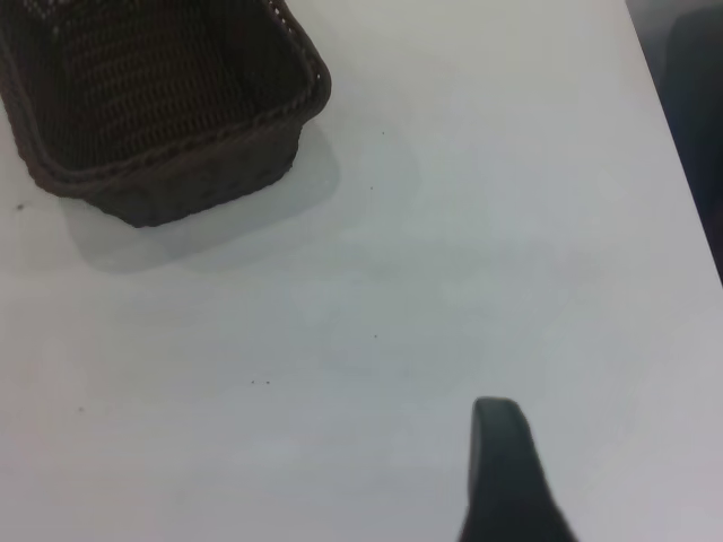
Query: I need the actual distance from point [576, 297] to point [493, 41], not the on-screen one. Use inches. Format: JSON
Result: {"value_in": 10.5}
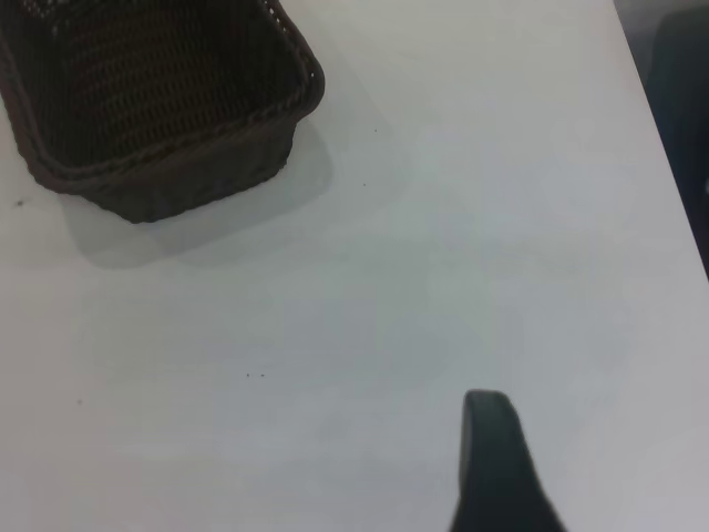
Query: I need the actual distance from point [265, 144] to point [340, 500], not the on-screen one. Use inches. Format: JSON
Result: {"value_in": 9.5}
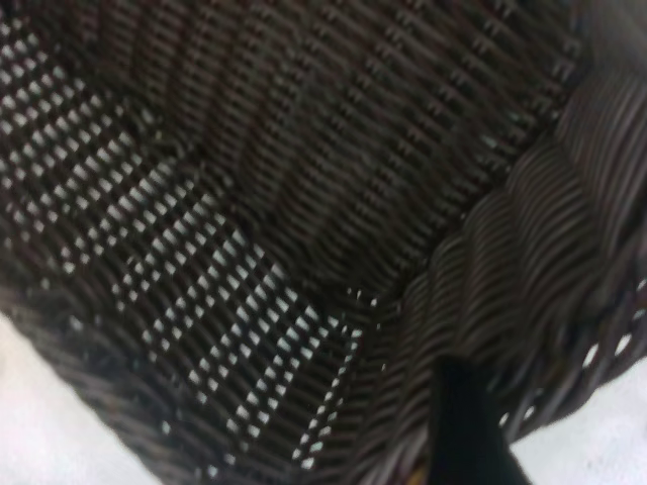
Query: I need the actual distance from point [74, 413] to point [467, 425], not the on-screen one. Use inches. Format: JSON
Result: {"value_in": 14.4}
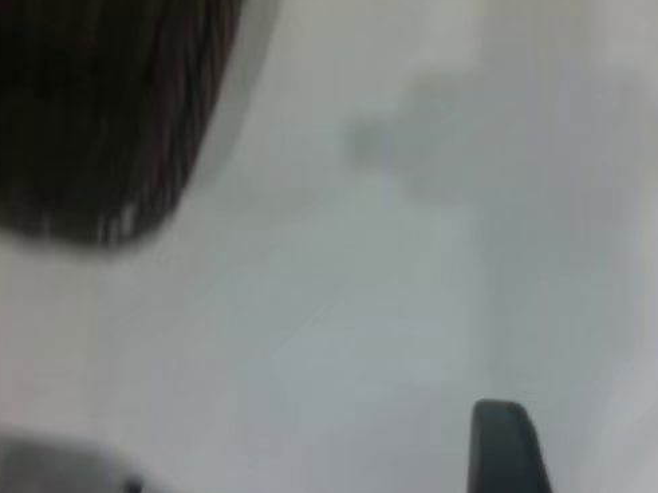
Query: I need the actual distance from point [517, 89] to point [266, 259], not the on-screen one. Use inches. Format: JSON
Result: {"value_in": 5.6}
